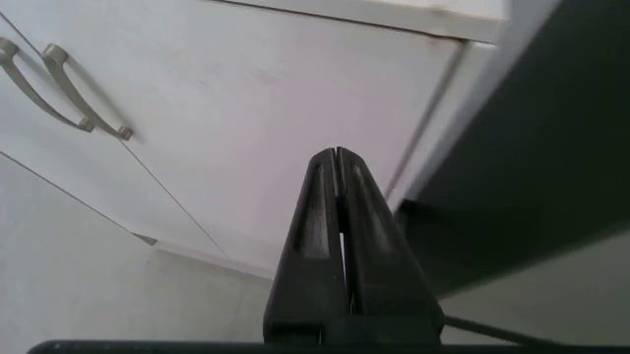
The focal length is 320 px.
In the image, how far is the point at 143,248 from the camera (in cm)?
93.2

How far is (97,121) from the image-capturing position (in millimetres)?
377

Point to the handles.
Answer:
[63,88]

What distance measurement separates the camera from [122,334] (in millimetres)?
823
